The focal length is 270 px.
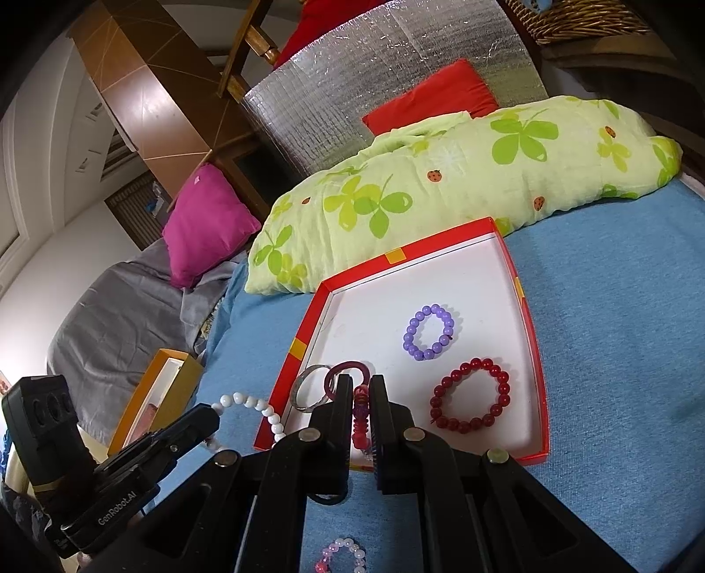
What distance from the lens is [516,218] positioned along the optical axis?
0.276 meters

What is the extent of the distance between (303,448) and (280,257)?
0.424m

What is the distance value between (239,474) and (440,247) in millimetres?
326

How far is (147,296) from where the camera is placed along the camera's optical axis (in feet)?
2.333

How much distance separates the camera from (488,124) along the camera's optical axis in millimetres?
268

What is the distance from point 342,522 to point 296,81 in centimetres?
111.0

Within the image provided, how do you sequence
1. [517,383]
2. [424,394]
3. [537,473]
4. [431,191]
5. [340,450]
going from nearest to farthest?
[340,450] → [537,473] → [517,383] → [424,394] → [431,191]

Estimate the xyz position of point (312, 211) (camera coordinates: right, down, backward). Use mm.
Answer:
(-78, -172, -442)

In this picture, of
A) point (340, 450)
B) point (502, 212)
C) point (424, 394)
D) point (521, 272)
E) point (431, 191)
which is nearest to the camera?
point (340, 450)

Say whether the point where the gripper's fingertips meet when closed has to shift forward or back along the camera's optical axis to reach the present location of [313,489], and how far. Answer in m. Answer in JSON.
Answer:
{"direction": "back", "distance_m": 0.059}

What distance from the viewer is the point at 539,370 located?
0.147 metres

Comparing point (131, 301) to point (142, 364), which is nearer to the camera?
point (142, 364)

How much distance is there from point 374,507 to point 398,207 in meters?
0.347

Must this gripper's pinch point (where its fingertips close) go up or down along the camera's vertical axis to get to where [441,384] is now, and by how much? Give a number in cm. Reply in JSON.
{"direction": "down", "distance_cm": 2.3}

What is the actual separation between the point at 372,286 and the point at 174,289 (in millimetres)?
721

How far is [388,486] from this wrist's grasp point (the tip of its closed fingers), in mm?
65

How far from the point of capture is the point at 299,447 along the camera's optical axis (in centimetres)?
7.4

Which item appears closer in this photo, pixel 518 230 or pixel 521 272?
pixel 521 272

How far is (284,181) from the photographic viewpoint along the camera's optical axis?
0.993m

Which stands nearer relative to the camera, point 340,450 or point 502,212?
point 340,450

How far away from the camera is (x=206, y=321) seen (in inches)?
26.45

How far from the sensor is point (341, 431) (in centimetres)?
8.4

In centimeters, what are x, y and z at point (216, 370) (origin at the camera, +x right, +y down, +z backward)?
(-29.3, 12.4, -49.9)

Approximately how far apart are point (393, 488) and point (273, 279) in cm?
44.8

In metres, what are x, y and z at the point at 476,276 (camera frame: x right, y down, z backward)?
(0.128, -0.037, -0.270)

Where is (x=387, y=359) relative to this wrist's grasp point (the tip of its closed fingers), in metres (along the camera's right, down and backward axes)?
(0.029, 0.012, -0.137)

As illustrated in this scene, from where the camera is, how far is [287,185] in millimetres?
1002
